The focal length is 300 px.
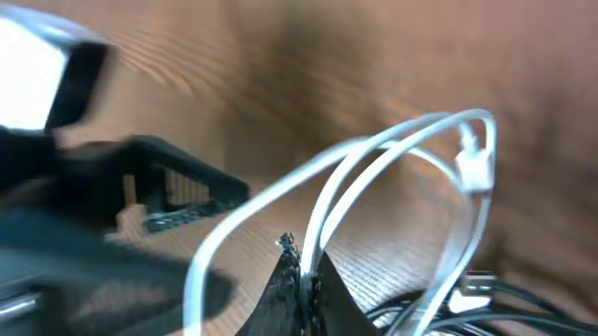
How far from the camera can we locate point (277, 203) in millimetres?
238

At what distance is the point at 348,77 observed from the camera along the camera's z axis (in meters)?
0.228

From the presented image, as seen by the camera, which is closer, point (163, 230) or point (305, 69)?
point (163, 230)

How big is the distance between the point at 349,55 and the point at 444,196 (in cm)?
12.4

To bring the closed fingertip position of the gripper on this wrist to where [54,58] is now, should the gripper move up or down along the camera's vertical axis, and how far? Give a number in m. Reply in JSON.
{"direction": "up", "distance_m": 0.076}

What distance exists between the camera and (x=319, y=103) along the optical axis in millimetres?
237

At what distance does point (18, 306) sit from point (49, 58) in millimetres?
86

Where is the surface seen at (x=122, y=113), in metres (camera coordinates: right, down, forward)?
(-0.232, -0.071, 0.403)

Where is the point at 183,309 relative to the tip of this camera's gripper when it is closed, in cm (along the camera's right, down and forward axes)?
(-3.9, 1.6, 1.1)

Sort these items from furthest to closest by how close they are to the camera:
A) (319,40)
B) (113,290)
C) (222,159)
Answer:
(222,159) → (319,40) → (113,290)

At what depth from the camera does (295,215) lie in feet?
0.746

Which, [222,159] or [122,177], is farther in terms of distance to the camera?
[222,159]

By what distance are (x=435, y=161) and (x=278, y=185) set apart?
0.116 m

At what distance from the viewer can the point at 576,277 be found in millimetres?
140

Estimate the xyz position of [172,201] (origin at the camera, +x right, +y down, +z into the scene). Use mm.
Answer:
(-82, 23, 201)

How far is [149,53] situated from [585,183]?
447 mm

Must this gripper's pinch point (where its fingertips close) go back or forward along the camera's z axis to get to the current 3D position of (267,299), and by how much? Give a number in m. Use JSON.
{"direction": "back", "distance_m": 0.026}

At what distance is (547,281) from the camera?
145 mm

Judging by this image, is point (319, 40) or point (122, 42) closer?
point (319, 40)

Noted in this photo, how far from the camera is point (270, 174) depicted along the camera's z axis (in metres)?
0.248

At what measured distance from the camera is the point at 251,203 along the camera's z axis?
0.826 feet

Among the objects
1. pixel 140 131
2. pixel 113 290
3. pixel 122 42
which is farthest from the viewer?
pixel 122 42

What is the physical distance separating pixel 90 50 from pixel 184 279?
105 millimetres

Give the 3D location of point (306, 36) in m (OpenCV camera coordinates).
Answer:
(0.008, -0.111, 0.258)

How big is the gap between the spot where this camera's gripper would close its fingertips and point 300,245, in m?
0.127

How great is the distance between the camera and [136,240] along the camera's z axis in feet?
1.074

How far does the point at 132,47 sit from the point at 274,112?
0.302m
